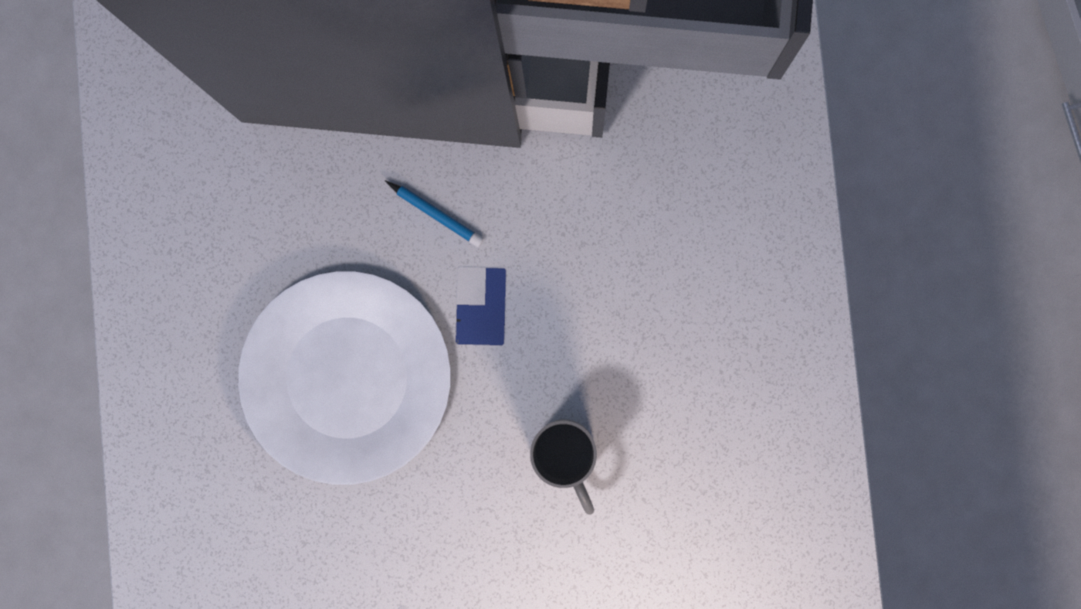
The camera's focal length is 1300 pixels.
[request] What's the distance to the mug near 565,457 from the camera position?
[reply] Around 142 cm.
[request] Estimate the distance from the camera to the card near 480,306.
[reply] Around 144 cm.
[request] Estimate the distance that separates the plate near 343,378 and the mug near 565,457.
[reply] Around 26 cm.
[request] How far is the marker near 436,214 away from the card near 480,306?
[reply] Around 11 cm.
